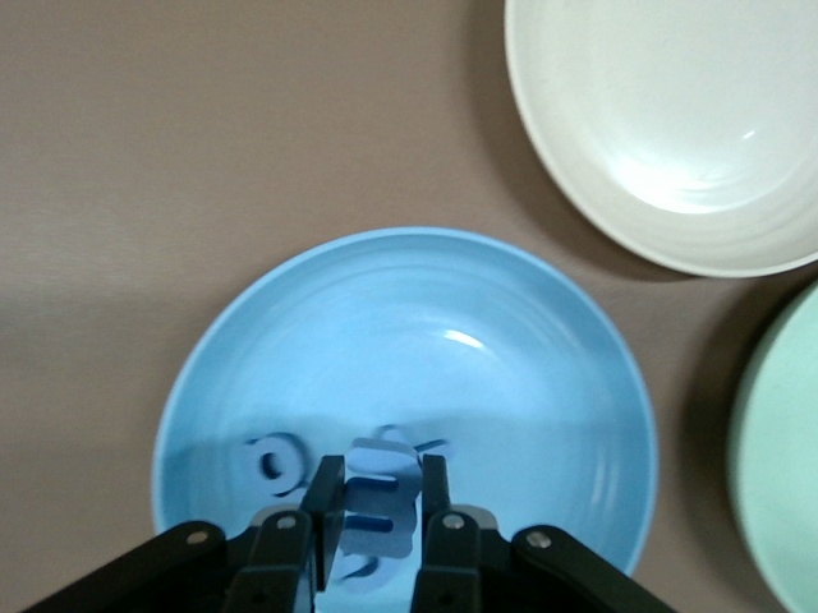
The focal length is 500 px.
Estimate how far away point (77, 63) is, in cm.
19.5
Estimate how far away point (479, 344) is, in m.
0.213
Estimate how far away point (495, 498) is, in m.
0.219
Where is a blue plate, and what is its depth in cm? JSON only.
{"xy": [404, 344], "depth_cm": 21.0}
